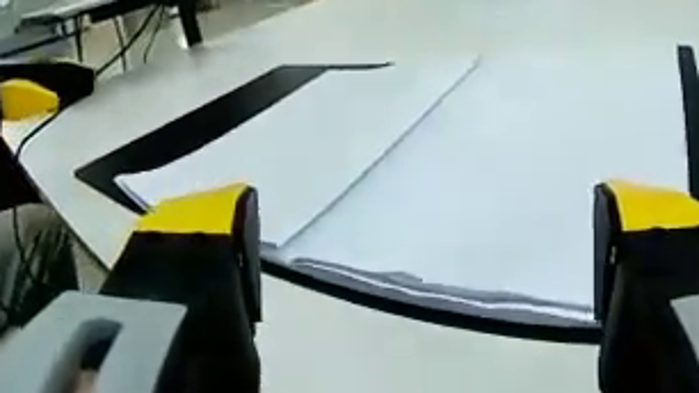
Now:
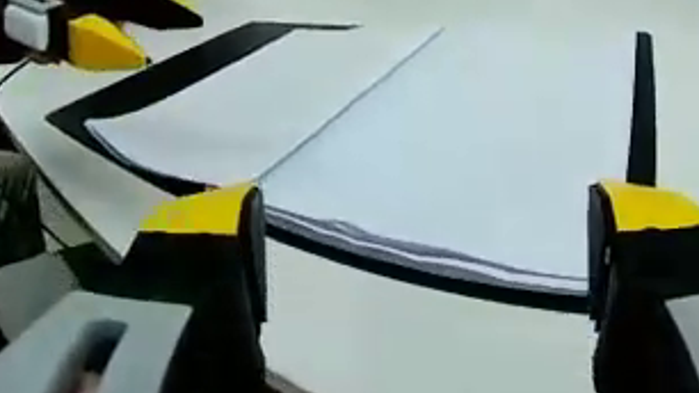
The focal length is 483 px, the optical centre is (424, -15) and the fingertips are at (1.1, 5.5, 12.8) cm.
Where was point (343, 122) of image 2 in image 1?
[388, 163]
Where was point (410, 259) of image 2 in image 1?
[473, 306]
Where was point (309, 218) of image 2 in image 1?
[365, 271]
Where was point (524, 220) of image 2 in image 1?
[569, 254]
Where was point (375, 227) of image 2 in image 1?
[432, 275]
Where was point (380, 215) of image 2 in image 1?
[436, 262]
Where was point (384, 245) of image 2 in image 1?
[445, 294]
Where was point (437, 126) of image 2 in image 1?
[484, 161]
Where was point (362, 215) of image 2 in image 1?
[418, 265]
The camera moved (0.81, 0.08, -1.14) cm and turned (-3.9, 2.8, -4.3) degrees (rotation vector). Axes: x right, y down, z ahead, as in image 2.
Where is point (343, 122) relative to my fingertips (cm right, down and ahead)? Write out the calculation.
In image 1: (388, 163)
Lens distortion: small
Without the rotation = (388, 163) rotated by (3.9, -2.8, 4.3) degrees = (353, 123)
Parallax in x = 353 - 343 = 10 px
Pixels from centre = 353 - 424 = -71 px
Depth = (focal length * move right - pixels from centre * move ahead) / parallax = (483 * 0.81 - (-71) * (-1.14)) / 10 = (391.23 - 80.94) / 10 = 310.29 / 10 = 31.0 cm
Right of the camera ≈ -5.4 cm
Down from the camera ≈ 9.2 cm
From the fingertips = (right, down, depth) - fingertips = (-5.4, 9.2, 31.0) - (1.1, 5.5, 12.8) = (-6.5, 3.7, 18.2) cm
Between the fingers? no
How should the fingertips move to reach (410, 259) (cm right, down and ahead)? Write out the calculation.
In image 1: (473, 306)
Lens distortion: too large to triangulate
Depth ≈ 17.5 cm
Right of the camera ≈ -0.6 cm
Down from the camera ≈ 11.3 cm
From the fingertips = (right, down, depth) - fingertips = (-0.6, 11.3, 17.5) - (1.1, 5.5, 12.8) = (-1.7, 5.8, 4.7) cm
Between the fingers? no
